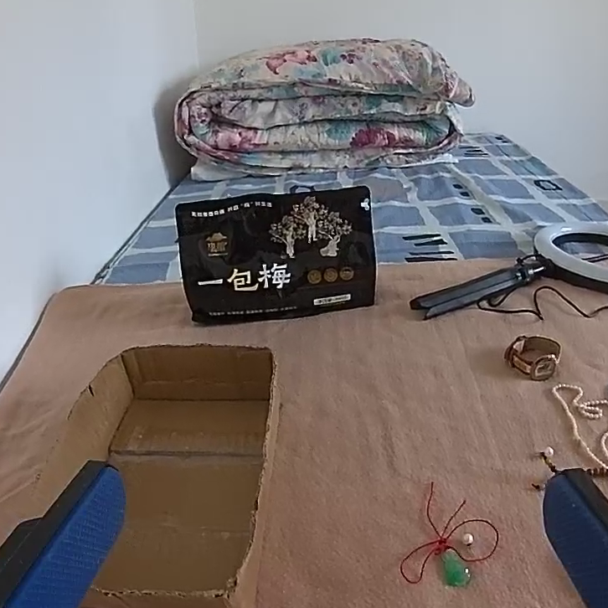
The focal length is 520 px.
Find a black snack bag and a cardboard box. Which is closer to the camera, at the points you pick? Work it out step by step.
Black snack bag: pixel (296, 254), depth ≈ 61.6 cm
Cardboard box: pixel (185, 420), depth ≈ 47.9 cm
Depths: 47.9 < 61.6
Closer: cardboard box
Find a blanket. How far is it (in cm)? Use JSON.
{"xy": [325, 102], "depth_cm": 118.2}
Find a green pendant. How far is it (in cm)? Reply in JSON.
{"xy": [455, 571], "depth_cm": 33.1}
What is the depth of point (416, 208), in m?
1.001
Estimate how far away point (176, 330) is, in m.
0.630
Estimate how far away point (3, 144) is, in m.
0.558
